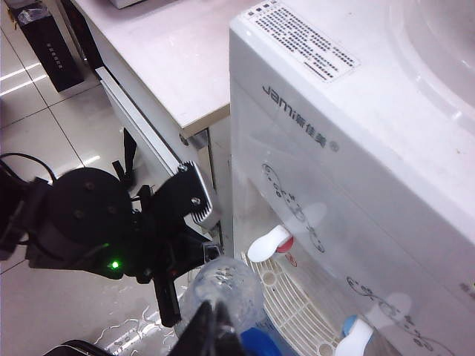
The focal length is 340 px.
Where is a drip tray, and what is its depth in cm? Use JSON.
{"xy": [297, 311], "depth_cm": 48.3}
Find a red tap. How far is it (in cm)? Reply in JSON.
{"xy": [271, 244], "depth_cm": 31.2}
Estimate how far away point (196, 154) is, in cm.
51.0
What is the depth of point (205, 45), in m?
0.520
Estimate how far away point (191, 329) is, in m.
0.082
